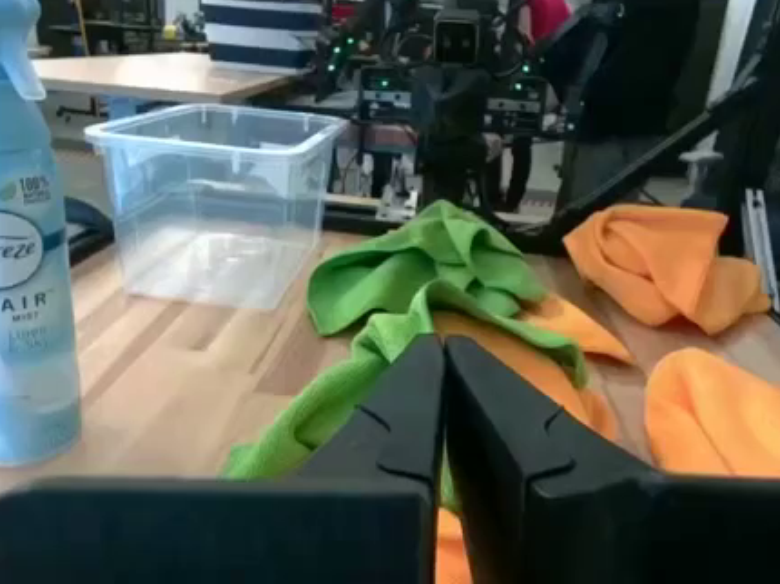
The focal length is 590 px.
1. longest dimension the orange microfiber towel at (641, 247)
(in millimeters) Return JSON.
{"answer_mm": 202}
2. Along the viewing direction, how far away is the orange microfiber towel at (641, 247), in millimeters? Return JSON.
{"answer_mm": 585}
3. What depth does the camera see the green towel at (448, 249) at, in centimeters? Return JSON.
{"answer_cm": 46.5}
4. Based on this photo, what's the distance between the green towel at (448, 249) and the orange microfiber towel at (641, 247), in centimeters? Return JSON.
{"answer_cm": 23.6}
